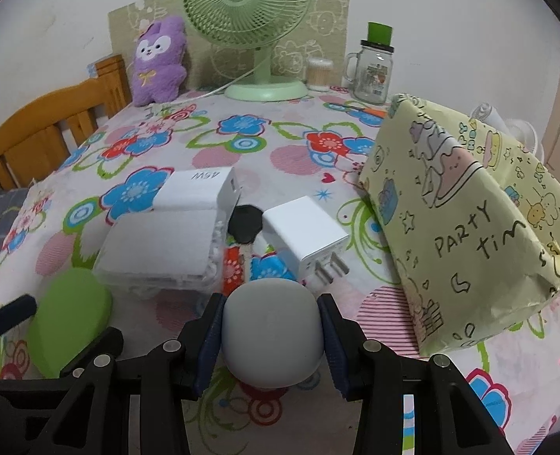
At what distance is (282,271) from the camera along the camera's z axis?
153 millimetres

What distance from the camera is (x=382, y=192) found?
172 millimetres

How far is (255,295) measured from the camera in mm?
106

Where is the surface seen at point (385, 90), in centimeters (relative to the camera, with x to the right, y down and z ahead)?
(22.1, -28.8, 41.1)

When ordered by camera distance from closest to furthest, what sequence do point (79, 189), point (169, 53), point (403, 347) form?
1. point (403, 347)
2. point (79, 189)
3. point (169, 53)

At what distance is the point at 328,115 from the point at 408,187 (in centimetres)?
27.2

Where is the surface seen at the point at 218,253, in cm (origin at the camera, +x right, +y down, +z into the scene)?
(-3.4, 1.4, 13.0)

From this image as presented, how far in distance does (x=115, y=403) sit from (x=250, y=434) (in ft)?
0.23

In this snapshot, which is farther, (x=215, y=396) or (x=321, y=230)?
(x=321, y=230)

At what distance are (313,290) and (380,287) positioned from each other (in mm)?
46

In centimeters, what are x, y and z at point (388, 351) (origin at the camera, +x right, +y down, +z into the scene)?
(3.8, 4.2, 6.8)

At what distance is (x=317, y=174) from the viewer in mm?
230

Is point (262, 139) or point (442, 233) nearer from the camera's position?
point (442, 233)

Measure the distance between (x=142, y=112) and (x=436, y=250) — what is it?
0.52m

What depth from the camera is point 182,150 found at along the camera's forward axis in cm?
26.4

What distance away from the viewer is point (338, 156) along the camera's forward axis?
10.21 inches

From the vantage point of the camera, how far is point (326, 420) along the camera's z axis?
3.54 inches

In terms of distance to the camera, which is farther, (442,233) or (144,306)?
(144,306)

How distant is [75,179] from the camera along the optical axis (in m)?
0.23

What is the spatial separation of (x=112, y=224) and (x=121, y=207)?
0.02 m

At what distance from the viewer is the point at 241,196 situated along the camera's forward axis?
0.667 feet

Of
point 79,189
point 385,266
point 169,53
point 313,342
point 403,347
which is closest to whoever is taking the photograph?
point 313,342

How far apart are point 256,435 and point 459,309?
0.368ft
